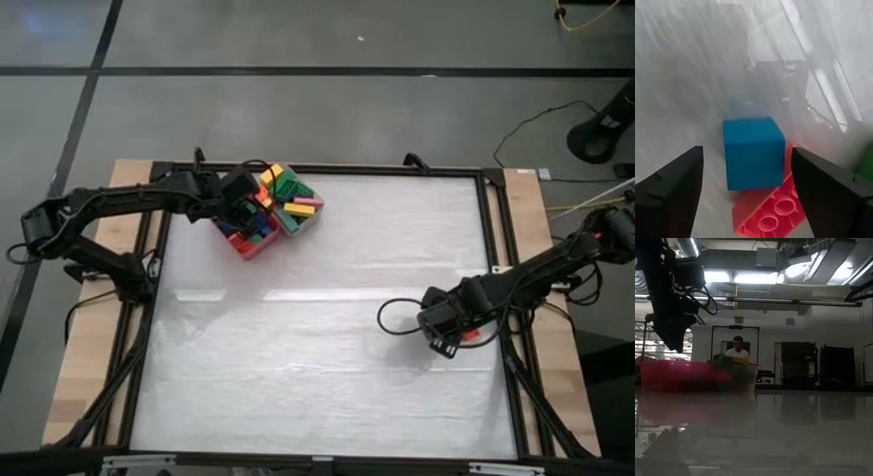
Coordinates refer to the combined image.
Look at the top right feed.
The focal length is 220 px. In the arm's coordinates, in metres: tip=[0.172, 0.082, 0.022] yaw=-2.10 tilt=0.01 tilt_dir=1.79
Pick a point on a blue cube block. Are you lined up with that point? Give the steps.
Blue cube block: pixel (753, 152)
Spot straight below the gripper: (749, 155)
Offset right in the image ≈ 0.002 m
Offset up in the image ≈ 0.003 m
Image right, in the arm's axes = (cos(yaw), sin(yaw)) = (cos(-2.10), sin(-2.10)) = (-0.505, -0.863)
Image up, in the arm's axes = (-sin(yaw), cos(yaw)) = (0.863, -0.505)
Move = offset right × image right + offset up × image up = 0.002 × (-0.505, -0.863) + 0.003 × (0.863, -0.505) = (0.002, -0.003) m
Goal = tip + move = (0.172, 0.082) + (0.002, -0.003) = (0.174, 0.079) m
Distance to move = √(0.002² + (-0.003)²) = 0.004 m
Lined up (within 0.02 m)? 0.004 < 0.02, so yes
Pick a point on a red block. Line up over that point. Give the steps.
Red block: pixel (772, 211)
Spot straight below the gripper: (749, 155)
Offset right in the image ≈ 0.017 m
Offset up in the image ≈ -0.045 m
Image right, in the arm's axes = (cos(yaw), sin(yaw)) = (cos(-2.10), sin(-2.10)) = (-0.505, -0.863)
Image up, in the arm's axes = (-sin(yaw), cos(yaw)) = (0.863, -0.505)
Move = offset right × image right + offset up × image up = 0.017 × (-0.505, -0.863) + (-0.045) × (0.863, -0.505) = (-0.047, 0.008) m
Goal = tip + move = (0.172, 0.082) + (-0.047, 0.008) = (0.125, 0.090) m
Distance to move = √((-0.047)² + 0.008²) = 0.048 m
Lined up before the move (within 0.02 m)? 0.048 ≥ 0.02, so no
